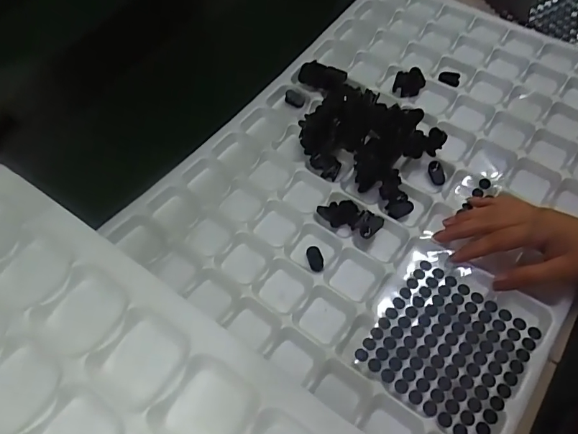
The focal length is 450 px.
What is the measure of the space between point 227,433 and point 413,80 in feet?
1.281

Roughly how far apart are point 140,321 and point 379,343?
7.44 inches

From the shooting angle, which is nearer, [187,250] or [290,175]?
[187,250]

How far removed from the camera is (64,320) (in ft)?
0.756

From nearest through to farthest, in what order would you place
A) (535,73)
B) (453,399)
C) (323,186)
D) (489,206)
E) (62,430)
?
(62,430) → (453,399) → (489,206) → (323,186) → (535,73)

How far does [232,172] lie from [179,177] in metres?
0.052

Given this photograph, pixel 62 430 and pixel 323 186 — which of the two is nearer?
pixel 62 430

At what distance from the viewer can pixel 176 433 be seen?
8.05 inches

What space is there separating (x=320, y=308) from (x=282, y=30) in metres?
0.593

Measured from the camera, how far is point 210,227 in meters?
0.409

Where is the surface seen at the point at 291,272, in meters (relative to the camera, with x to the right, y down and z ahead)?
(0.002, 0.048, 0.384)

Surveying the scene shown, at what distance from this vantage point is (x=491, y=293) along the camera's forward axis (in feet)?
1.200

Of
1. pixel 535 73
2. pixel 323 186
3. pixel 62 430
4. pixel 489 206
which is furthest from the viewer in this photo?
pixel 535 73

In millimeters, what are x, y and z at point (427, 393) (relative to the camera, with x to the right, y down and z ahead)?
(100, 128, 323)

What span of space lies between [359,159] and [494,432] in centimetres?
24.7

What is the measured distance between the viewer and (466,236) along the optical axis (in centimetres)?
37.8

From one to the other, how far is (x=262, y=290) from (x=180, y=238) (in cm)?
8.7

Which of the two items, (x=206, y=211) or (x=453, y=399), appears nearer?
(x=453, y=399)

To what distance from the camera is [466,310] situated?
355 mm

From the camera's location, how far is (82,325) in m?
0.228

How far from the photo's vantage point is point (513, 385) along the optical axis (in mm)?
324

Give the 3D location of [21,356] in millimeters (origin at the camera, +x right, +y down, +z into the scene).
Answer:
(-135, 70, 225)

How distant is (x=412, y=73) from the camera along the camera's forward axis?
18.39 inches
